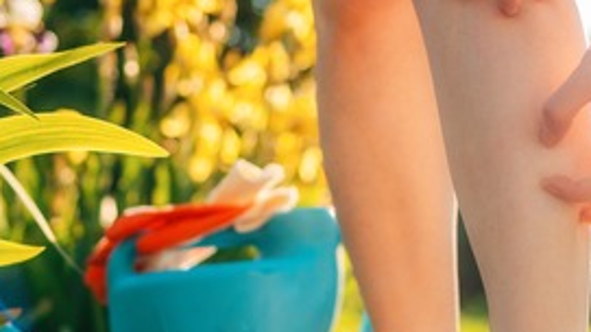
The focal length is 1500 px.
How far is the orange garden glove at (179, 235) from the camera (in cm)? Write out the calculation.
Edge pixels: (83, 280), (294, 188)
Real size ≈ 32.2 cm
Apparent size = √((294 - 83)² + (280 - 188)²) = 230 px
Depth = focal length × real size / apparent size = 1500 × 32.2 / 230 = 210.0 cm
